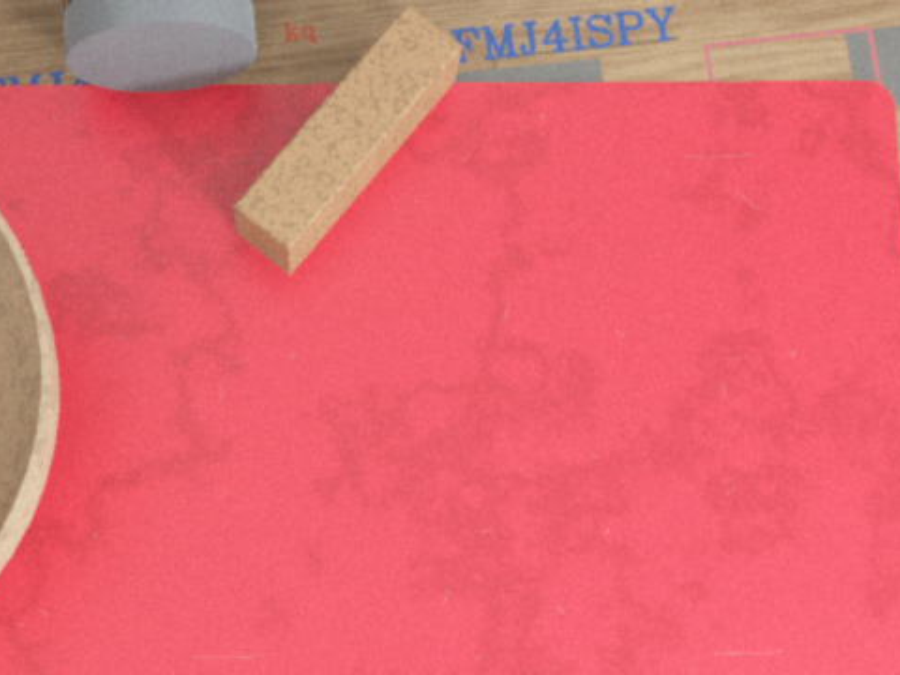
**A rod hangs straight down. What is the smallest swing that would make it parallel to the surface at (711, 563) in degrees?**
90 degrees

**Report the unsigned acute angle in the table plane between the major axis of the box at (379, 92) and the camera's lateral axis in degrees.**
51 degrees

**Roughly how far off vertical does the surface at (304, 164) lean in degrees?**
90 degrees

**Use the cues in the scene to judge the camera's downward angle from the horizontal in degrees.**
77 degrees

